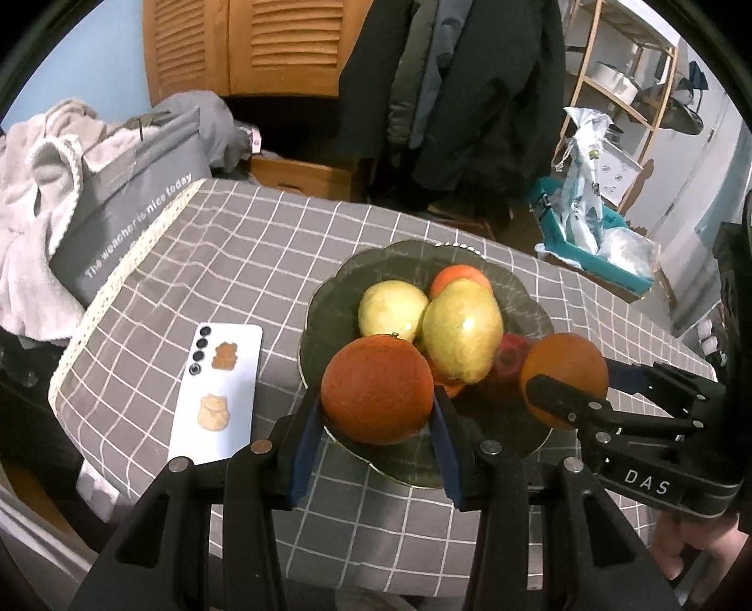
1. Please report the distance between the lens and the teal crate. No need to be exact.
23 in
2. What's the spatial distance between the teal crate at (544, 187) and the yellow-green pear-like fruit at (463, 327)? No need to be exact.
24 in
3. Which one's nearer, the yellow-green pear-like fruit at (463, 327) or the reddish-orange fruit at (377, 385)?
the reddish-orange fruit
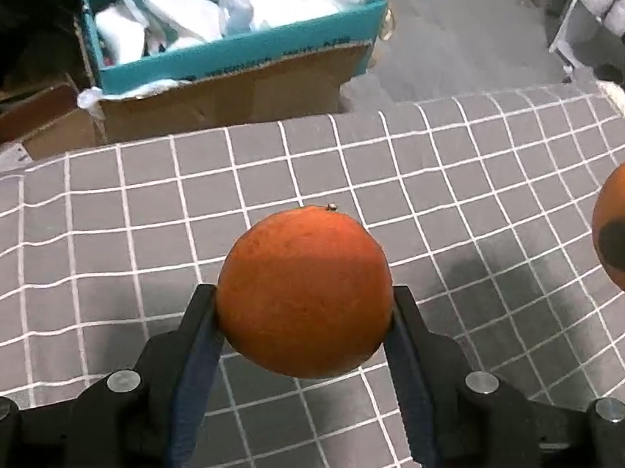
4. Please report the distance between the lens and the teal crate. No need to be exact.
19 in
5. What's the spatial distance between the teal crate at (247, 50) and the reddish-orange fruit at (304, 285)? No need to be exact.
16 in
